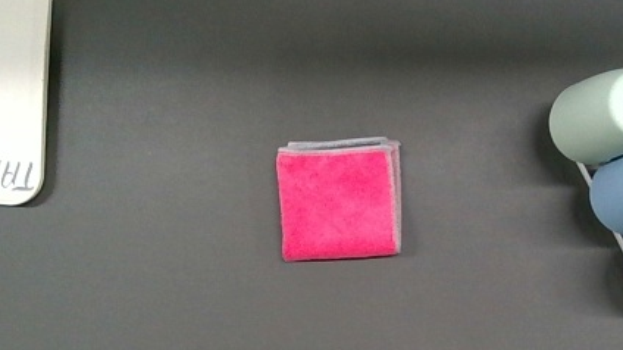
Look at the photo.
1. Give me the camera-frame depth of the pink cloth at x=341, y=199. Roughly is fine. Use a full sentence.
In camera coordinates, the pink cloth at x=341, y=199 has a depth of 58 centimeters.
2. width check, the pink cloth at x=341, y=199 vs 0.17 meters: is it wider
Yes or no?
No
